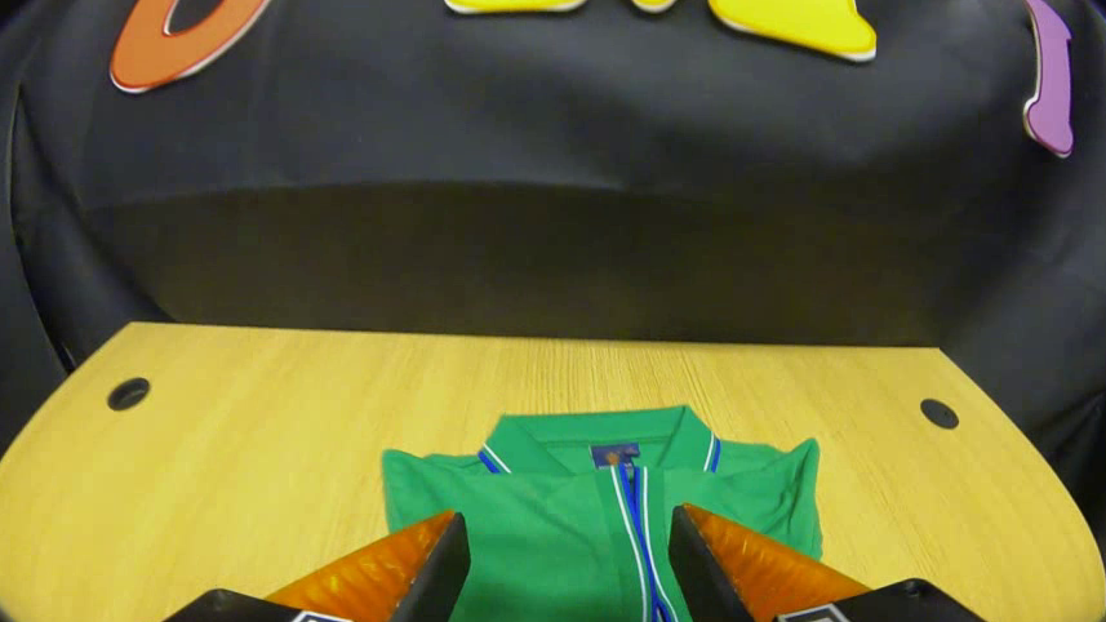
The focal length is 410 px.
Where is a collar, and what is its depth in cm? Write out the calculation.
Position in the image: (666, 427)
Edge pixels: (485, 442), (716, 437)
Size in the image = √((716 − 485)² + (442 − 437)²) = 231 px
True size ≈ 15.4 cm
Depth = focal length × true size ÷ size in the image = 410 × 15.4 ÷ 231 = 27.3 cm
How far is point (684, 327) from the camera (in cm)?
36.5
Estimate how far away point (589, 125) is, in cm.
23.4
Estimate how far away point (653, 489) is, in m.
0.217
